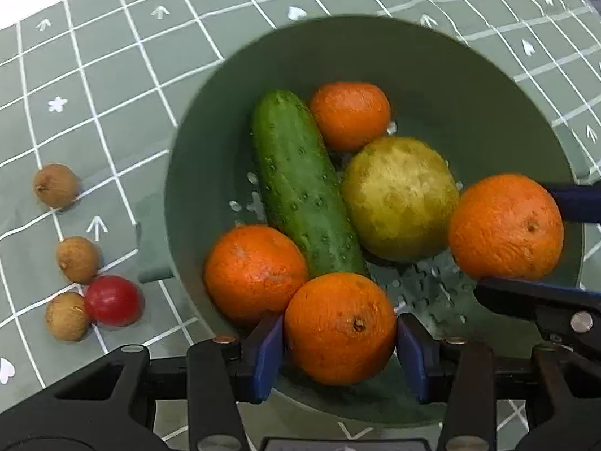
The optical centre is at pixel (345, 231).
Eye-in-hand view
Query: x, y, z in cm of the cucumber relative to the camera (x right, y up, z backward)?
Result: -2.2, 2.2, -19.5
